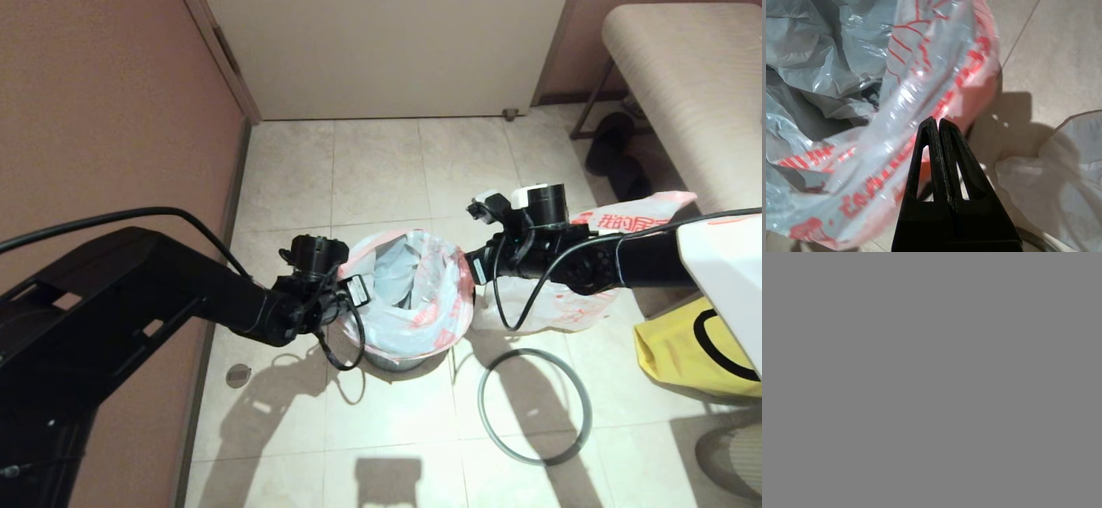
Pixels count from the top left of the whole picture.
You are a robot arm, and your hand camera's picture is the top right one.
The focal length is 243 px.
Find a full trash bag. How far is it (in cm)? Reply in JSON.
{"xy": [1099, 169], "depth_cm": 28.3}
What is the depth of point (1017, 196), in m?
0.365
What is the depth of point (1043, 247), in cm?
39.6
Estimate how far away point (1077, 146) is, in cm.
32.4
